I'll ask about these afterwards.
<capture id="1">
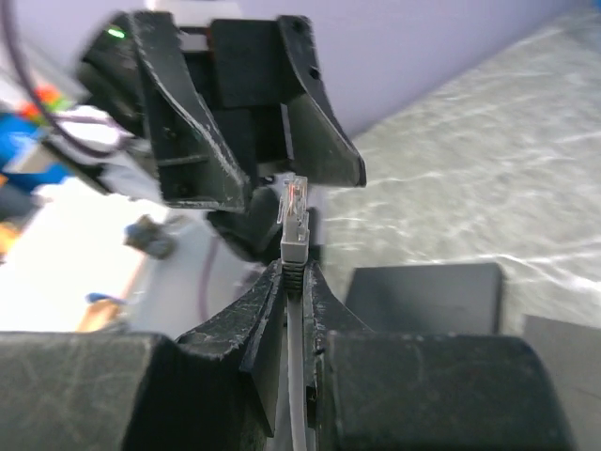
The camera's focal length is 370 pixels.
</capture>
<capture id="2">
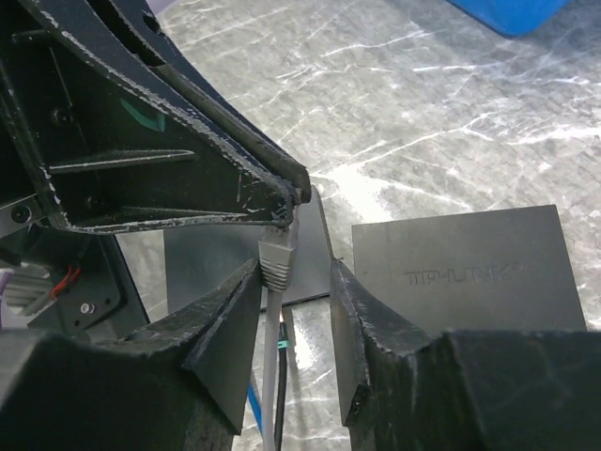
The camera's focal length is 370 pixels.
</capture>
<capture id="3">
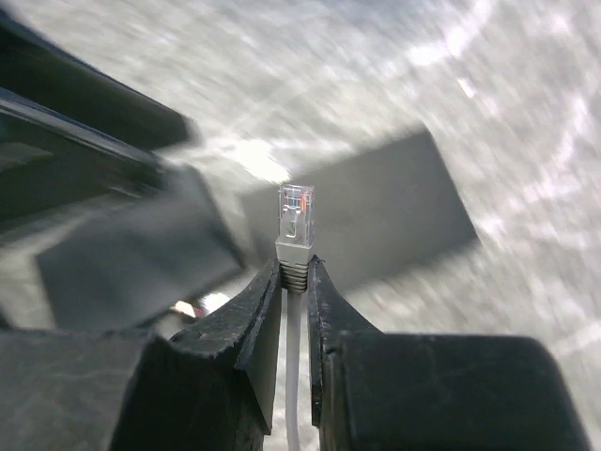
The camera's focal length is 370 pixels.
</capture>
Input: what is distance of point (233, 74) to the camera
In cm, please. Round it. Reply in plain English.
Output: It's roughly 35 cm from the lens.
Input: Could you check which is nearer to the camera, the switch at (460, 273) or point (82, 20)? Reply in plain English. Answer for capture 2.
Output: The closer one is point (82, 20).
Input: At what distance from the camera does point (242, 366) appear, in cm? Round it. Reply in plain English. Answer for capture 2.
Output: I'd say 11 cm.
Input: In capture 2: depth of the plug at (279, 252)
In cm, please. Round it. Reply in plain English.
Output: Roughly 13 cm.
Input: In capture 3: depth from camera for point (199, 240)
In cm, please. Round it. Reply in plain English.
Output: It's about 29 cm away.
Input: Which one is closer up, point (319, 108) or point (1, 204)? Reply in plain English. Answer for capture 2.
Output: That would be point (1, 204).
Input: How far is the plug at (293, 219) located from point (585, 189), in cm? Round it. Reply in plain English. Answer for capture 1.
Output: ~34 cm
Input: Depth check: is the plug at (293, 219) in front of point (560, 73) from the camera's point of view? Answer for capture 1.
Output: yes
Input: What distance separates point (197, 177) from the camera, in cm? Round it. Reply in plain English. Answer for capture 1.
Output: The camera is 20 cm from point (197, 177).
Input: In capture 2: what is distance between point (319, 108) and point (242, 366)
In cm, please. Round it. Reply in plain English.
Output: Roughly 33 cm.
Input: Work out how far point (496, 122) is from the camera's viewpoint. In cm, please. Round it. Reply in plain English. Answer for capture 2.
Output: Estimated at 34 cm.
